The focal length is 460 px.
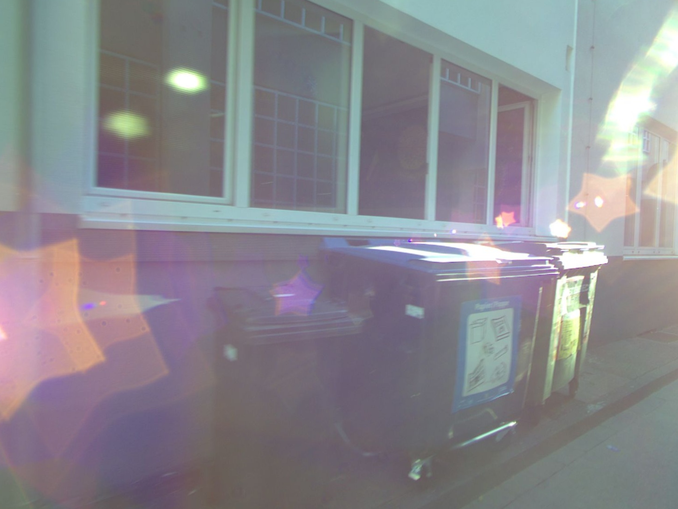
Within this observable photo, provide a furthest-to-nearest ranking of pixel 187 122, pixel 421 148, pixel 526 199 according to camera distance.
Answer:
pixel 421 148, pixel 526 199, pixel 187 122

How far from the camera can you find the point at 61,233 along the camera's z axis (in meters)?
2.14

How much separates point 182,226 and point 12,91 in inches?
35.3

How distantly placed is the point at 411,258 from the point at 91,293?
1.57 meters

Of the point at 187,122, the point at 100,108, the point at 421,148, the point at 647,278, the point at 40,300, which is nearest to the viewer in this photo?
the point at 40,300

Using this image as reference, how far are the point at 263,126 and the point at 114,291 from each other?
6.12ft

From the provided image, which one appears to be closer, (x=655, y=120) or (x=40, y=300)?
(x=40, y=300)

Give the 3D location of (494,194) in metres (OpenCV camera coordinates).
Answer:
(1.62, -0.59, 4.69)

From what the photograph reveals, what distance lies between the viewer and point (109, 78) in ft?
8.13

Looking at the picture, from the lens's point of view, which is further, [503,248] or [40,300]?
[503,248]

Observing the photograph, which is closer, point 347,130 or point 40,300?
point 40,300

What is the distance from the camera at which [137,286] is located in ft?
7.75

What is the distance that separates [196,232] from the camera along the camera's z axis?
252 centimetres

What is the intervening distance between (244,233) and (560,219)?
393 centimetres

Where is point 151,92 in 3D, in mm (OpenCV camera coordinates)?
(-1028, -858, 2572)

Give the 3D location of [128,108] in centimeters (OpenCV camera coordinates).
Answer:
(-114, -76, 254)

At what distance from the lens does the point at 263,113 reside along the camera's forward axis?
311cm

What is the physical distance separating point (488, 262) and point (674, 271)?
6.99 metres

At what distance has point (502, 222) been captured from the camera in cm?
554

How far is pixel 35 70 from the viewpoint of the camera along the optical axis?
78.6 inches

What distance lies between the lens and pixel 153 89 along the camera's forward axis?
2.64 m

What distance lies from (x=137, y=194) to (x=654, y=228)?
7.88 meters

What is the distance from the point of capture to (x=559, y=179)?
200 inches
